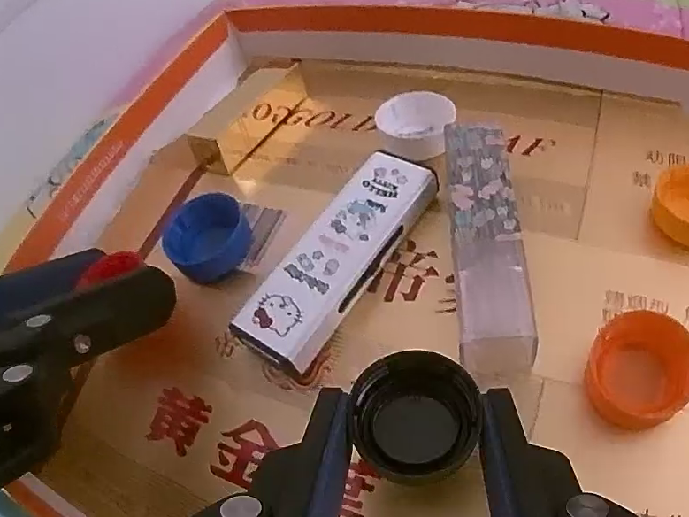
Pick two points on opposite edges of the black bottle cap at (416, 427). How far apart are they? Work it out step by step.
True span ≈ 3.0 cm
Edge pixels: (416, 351), (416, 484)
Span in the image = 484 - 351 = 133 px
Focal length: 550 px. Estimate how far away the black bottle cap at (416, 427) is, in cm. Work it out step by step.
Depth = focal length · true span / span in the image = 550 · 3.0 / 133 = 12.4 cm
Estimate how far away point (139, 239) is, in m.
0.191
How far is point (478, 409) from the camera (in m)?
0.116
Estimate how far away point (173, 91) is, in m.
0.225
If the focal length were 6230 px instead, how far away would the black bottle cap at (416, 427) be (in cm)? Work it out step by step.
Depth = focal length · true span / span in the image = 6230 · 3.0 / 133 = 140.5 cm
